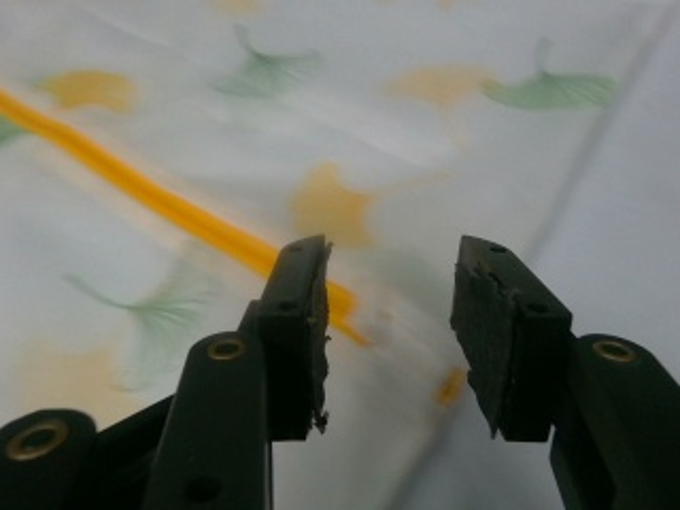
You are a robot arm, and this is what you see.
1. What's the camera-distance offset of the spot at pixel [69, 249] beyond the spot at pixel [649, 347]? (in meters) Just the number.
0.032
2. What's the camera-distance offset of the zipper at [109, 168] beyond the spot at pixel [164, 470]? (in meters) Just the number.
0.157
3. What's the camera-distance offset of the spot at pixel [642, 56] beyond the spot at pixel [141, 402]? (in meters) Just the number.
0.075
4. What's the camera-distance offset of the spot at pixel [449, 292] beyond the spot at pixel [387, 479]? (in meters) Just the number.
0.030
